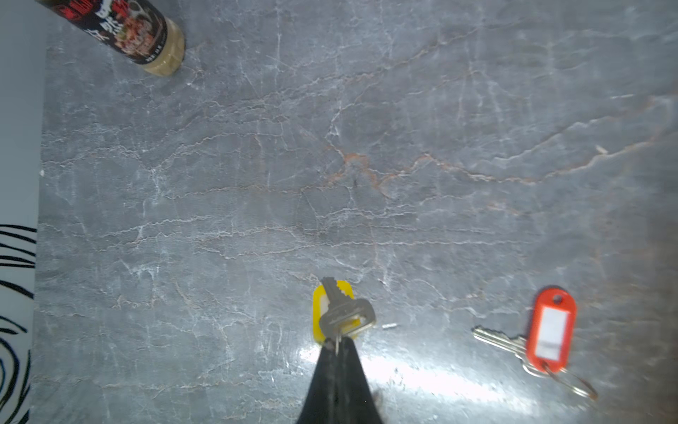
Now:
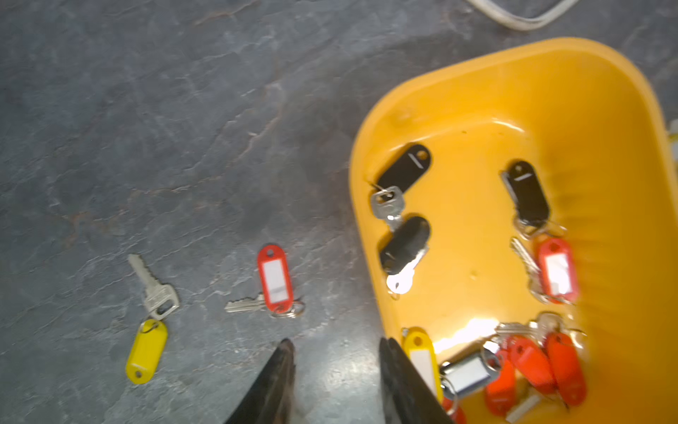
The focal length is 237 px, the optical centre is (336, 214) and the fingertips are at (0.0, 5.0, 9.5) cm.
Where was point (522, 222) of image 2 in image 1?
out of view
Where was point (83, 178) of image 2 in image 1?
[376, 119]
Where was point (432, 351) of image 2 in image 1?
out of view
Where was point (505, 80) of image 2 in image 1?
out of view
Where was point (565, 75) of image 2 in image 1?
out of view
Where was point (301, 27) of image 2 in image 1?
out of view
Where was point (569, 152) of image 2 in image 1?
out of view
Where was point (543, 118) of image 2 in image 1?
out of view
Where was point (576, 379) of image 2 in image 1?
out of view
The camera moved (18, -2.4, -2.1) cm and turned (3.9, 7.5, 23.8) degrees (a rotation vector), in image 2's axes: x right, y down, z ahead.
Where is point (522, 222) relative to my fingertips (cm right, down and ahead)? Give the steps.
Same point in image 1: out of view, so can't triangulate
Estimated depth ≈ 18.5 cm
Right of the camera = (x - centre x) * depth / focal length = (522 - 336) * 18.5 / 237 = 14.5 cm
Down from the camera = (y - centre y) * depth / focal length = (222 - 214) * 18.5 / 237 = 0.6 cm
Offset = (right, down, depth) - fingertips = (14.5, 0.6, 18.5) - (0.0, 5.0, 9.5) = (14.5, -4.4, 9.0) cm
Is that point where the fingertips would close? no
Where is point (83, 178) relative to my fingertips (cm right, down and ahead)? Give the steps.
Same point in image 1: (376, 119)
Lens distortion: small
Corrected for the turn = (376, 119) rotated by (-3.9, -7.5, -23.8) degrees = (308, 136)
Disparity in x = 308 - 83 = 225 px
Pixels from centre = 308 - 336 = -28 px
Depth = (focal length * move right - pixels from centre * move ahead) / disparity = (237 * 18 - (-28) * (-2.1)) / 225 = (4266 - 58.8) / 225 = 4207.2 / 225 = 18.7 cm
Right of the camera ≈ -20.0 cm
Down from the camera ≈ -2.6 cm
Offset = (right, down, depth) - fingertips = (-20.0, -2.6, 18.7) - (0.0, 5.0, 9.5) = (-20.0, -7.6, 9.2) cm
Is that point where the fingertips would close? no
